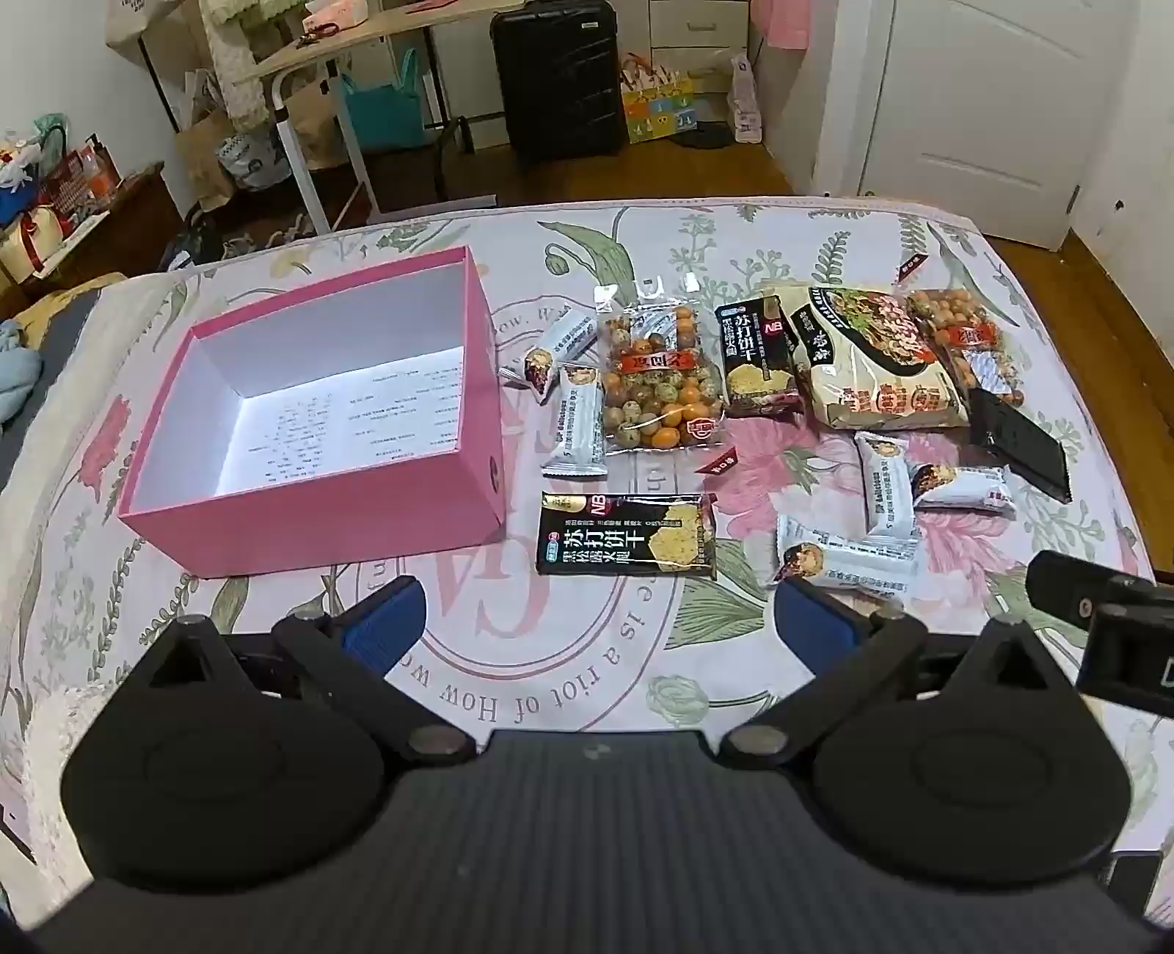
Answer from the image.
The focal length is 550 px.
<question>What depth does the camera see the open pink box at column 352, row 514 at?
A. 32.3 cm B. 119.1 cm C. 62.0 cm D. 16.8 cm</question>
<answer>A. 32.3 cm</answer>
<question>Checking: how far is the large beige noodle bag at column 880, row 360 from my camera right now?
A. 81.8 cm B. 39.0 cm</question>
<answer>B. 39.0 cm</answer>
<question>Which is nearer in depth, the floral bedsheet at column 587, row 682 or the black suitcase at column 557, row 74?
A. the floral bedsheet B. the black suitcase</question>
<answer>A. the floral bedsheet</answer>
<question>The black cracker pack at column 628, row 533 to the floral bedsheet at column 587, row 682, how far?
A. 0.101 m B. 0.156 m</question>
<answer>A. 0.101 m</answer>
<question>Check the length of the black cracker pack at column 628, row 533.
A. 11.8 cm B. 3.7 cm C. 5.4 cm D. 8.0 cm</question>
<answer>A. 11.8 cm</answer>
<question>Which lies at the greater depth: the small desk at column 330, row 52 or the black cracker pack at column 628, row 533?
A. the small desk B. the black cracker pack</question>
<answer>A. the small desk</answer>
